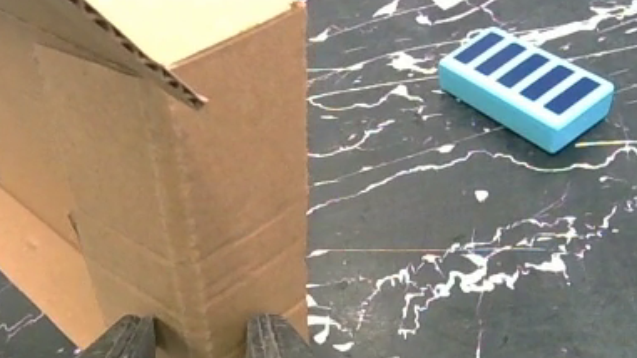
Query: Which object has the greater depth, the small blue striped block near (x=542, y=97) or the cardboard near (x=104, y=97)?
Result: the small blue striped block
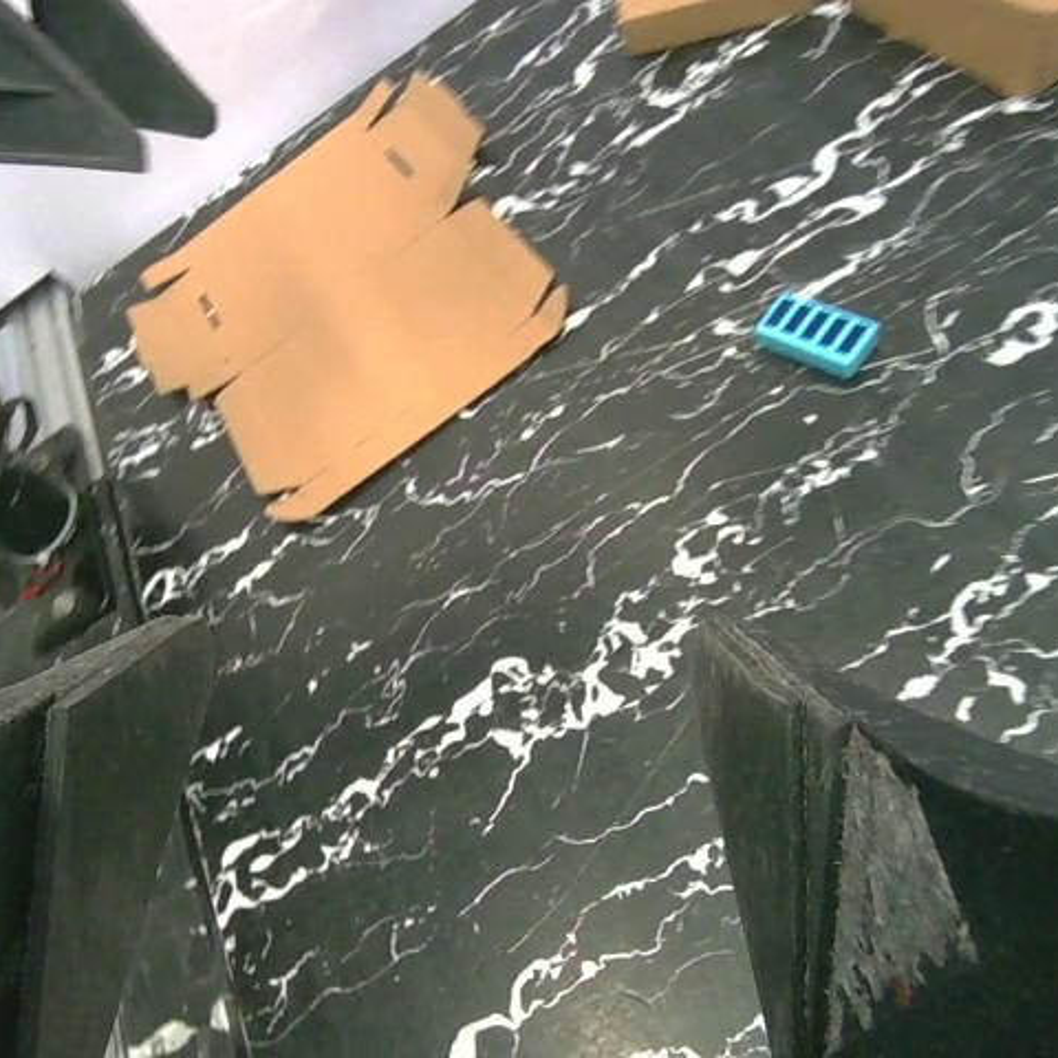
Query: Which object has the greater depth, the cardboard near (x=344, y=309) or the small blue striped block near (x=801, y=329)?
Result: the cardboard
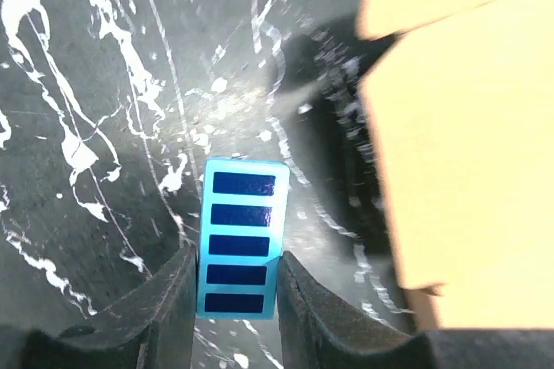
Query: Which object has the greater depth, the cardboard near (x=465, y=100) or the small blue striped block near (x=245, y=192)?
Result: the cardboard
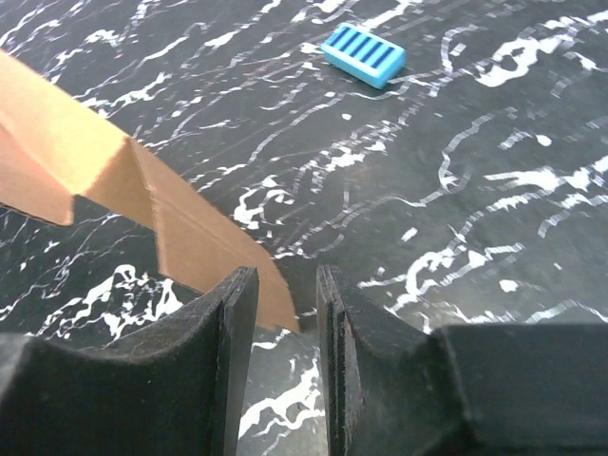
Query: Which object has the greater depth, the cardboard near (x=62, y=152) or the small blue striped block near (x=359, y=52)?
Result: the small blue striped block
